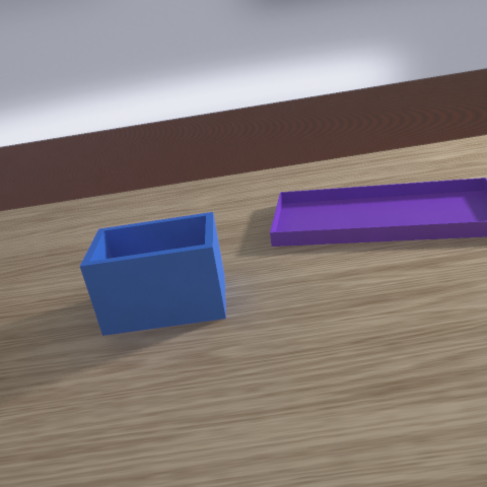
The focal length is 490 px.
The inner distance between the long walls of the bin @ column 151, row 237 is 64 millimetres.
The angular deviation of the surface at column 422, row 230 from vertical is 0 deg.
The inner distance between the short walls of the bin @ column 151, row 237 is 104 millimetres.
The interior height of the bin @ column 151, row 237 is 69 millimetres.
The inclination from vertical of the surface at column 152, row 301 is 0 deg.
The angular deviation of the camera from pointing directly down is 63 deg.
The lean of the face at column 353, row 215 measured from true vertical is 90 deg.
